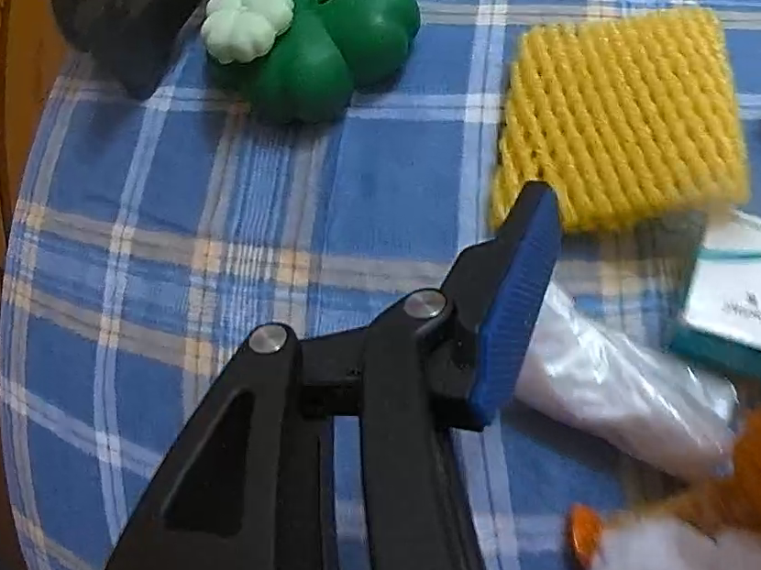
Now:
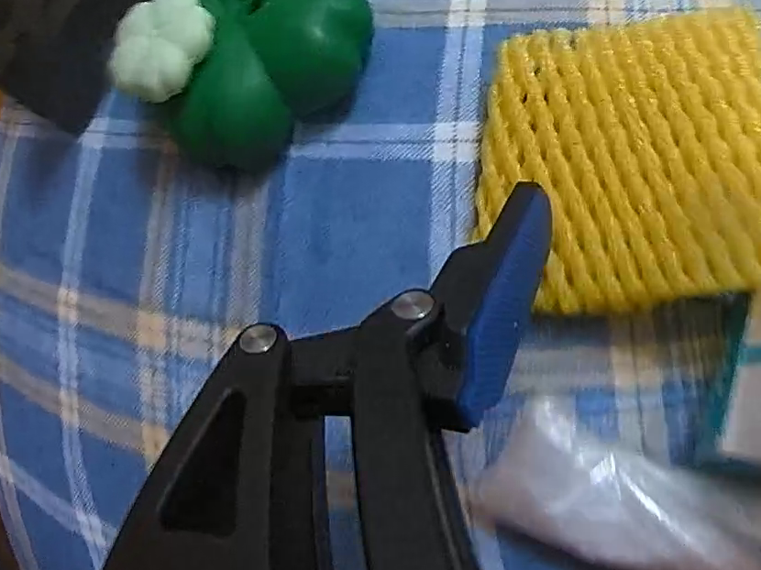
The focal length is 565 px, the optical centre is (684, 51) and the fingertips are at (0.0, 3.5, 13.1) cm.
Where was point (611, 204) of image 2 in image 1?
[604, 143]
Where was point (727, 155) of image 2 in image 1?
[691, 109]
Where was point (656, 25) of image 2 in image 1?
[639, 20]
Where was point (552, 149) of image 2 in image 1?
[560, 107]
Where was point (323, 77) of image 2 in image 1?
[381, 54]
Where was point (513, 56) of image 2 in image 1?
[532, 41]
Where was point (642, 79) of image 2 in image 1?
[628, 57]
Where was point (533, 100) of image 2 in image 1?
[546, 72]
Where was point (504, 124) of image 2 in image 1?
[524, 89]
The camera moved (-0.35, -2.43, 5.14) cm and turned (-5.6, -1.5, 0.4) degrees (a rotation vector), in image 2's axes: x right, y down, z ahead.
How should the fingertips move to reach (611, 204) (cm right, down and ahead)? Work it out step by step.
In image 1: (604, 143)
Lens distortion: small
Corrected for the turn = (604, 143) rotated by (5.6, 1.5, -0.4) degrees = (620, 87)
Disparity in y = 87 - 204 = -117 px
Pixels from centre = 87 - 51 = 36 px
Depth = (focal length · move down - pixels from centre · move ahead) / disparity = (565 · (-2.43) - 36 · 5.14) / (-117) = (-1372.95 - 185.04) / (-117) = -1557.99 / (-117) = 13.3 cm
Right of the camera = (x - centre x) · depth / focal length = (611 - 684) · 13.3 / 565 = -1.7 cm
Down from the camera = (y - centre y) · depth / focal length = (204 - 51) · 13.3 / 565 = 3.6 cm
From the fingertips = (right, down, depth) - fingertips = (-1.7, 3.6, 13.3) - (0.0, 3.5, 13.1) = (-1.7, 0.1, 0.2) cm
If I closed now, would that point be between the fingertips? yes
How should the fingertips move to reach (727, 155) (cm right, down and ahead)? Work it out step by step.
In image 1: (691, 109)
Lens distortion: small
Corrected for the turn = (691, 109) rotated by (5.6, 1.5, -0.4) degrees = (706, 53)
Disparity in y = 53 - 155 = -102 px
Pixels from centre = 53 - 51 = 2 px
Depth = (focal length · move down - pixels from centre · move ahead) / disparity = (565 · (-2.43) - 2 · 5.14) / (-102) = (-1372.95 - 10.28) / (-102) = -1383.23 / (-102) = 13.6 cm
Right of the camera = (x - centre x) · depth / focal length = (727 - 684) · 13.6 / 565 = 1.0 cm
Down from the camera = (y - centre y) · depth / focal length = (155 - 51) · 13.6 / 565 = 2.5 cm
From the fingertips = (right, down, depth) - fingertips = (1.0, 2.5, 13.6) - (0.0, 3.5, 13.1) = (1.0, -1.0, 0.5) cm
If I closed now, would that point be between the fingertips? maybe
